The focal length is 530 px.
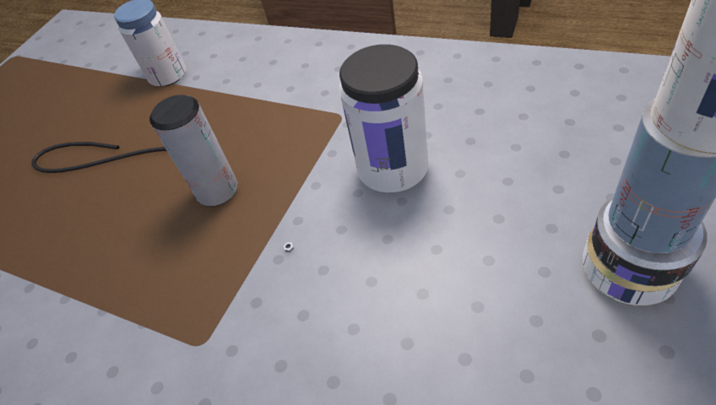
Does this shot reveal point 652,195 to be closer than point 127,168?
Yes

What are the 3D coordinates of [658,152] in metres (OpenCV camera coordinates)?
(0.205, -0.034, 0.363)

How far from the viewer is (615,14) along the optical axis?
2047mm

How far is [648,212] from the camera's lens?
402mm

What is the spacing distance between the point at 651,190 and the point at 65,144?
0.726 m

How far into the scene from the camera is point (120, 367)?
523mm

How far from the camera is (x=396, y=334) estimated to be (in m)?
0.501

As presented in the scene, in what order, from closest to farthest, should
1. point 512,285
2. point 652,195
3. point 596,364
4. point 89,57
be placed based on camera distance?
1. point 652,195
2. point 596,364
3. point 512,285
4. point 89,57

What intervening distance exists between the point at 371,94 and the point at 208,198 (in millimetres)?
246

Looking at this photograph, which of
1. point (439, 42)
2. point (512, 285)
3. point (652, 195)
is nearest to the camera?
point (652, 195)

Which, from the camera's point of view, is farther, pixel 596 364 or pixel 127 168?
pixel 127 168

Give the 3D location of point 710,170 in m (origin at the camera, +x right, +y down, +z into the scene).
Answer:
(0.235, -0.021, 0.354)

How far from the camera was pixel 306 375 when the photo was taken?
19.28 inches

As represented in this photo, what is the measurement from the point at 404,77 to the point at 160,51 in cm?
42.8

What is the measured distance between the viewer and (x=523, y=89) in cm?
68.6

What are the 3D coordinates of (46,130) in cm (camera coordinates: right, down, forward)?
(-45.9, -10.7, 78.4)

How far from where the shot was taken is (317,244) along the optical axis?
1.905 ft

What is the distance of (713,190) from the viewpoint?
373 millimetres

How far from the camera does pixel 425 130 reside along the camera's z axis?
22.50 inches

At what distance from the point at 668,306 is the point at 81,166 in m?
0.707

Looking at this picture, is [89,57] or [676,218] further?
[89,57]

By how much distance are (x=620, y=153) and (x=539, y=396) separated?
0.300m

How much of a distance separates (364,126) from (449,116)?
185mm
